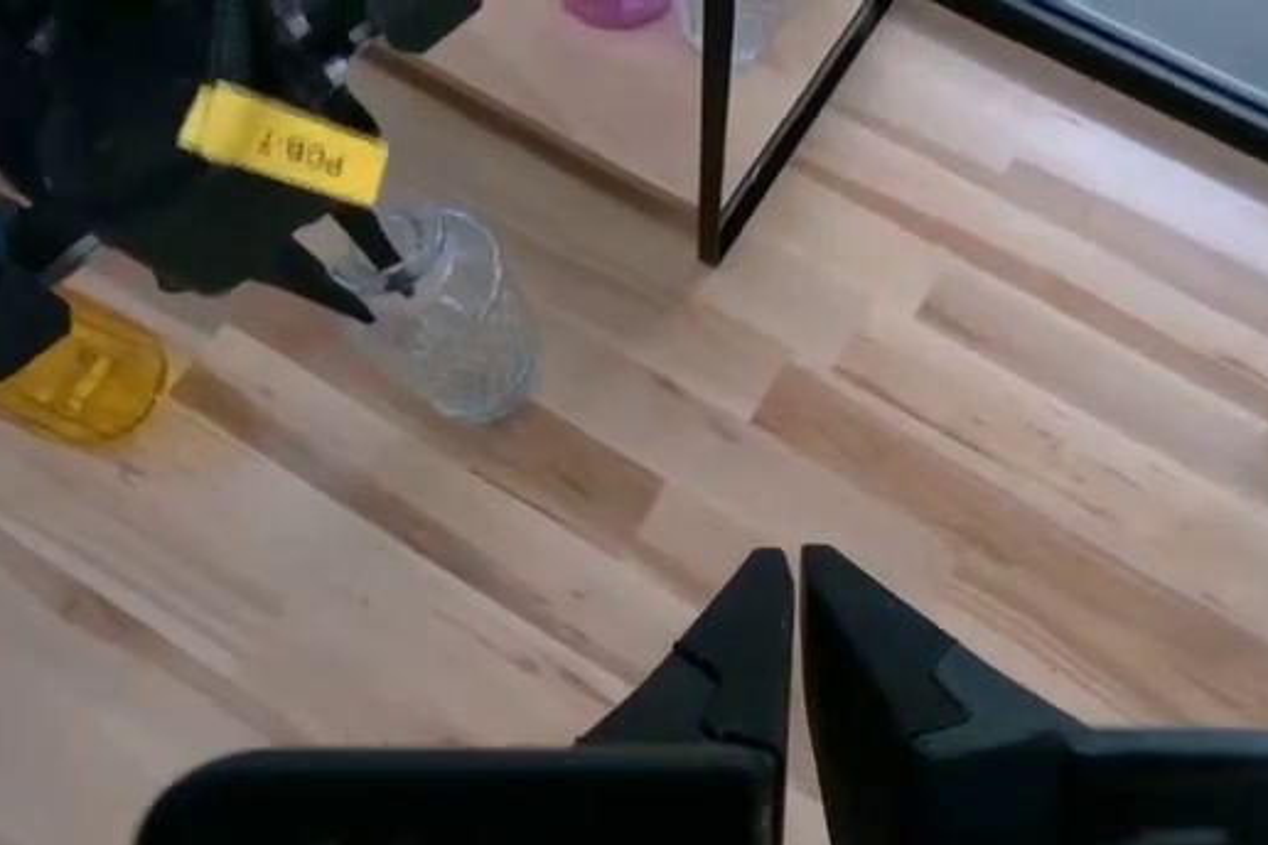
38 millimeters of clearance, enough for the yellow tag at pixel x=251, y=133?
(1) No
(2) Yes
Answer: 2
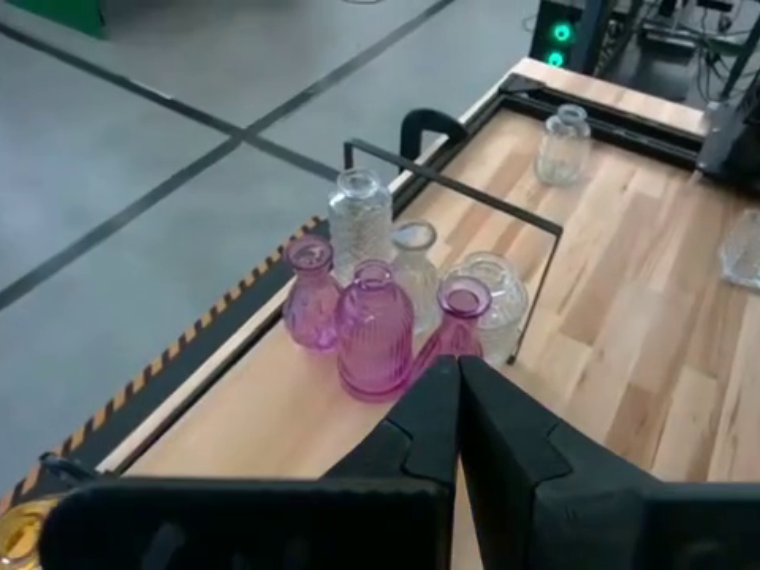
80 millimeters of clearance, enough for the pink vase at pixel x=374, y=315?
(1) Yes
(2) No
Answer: 1
